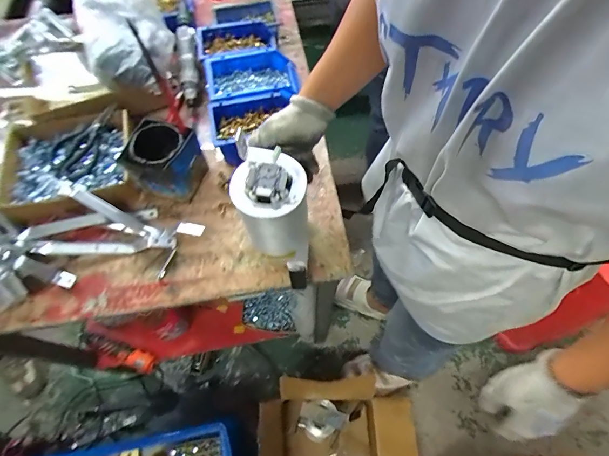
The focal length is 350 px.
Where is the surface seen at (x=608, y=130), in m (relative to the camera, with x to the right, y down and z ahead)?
(0.163, -0.052, 0.190)

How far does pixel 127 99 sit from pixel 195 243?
1.035 feet

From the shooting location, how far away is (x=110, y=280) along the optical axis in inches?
22.82

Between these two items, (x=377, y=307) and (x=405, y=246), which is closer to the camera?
(x=405, y=246)

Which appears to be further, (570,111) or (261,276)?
(261,276)

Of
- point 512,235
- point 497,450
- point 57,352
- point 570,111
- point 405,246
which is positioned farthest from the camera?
point 497,450

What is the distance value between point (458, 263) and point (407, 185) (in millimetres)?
118

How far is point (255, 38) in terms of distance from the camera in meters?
0.772

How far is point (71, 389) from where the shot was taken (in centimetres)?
120.0

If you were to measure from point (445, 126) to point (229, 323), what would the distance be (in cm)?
88.7

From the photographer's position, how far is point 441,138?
12.43 inches

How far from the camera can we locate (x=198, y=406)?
3.789ft

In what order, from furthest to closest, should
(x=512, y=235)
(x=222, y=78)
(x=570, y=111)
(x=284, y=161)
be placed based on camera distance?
(x=222, y=78) > (x=284, y=161) > (x=512, y=235) > (x=570, y=111)

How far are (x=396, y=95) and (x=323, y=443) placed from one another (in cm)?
106.5

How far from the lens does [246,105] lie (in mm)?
674

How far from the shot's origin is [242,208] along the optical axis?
453 millimetres

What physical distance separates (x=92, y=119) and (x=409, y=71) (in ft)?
2.028

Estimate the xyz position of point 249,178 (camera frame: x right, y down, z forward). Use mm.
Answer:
(-71, -64, 456)

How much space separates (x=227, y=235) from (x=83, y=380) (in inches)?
39.20

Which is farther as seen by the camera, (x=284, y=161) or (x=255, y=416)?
(x=255, y=416)

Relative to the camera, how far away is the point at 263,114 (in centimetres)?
66.7

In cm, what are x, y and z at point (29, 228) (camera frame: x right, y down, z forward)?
(-45.2, 0.0, 58.4)

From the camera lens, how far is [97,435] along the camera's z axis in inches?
45.01
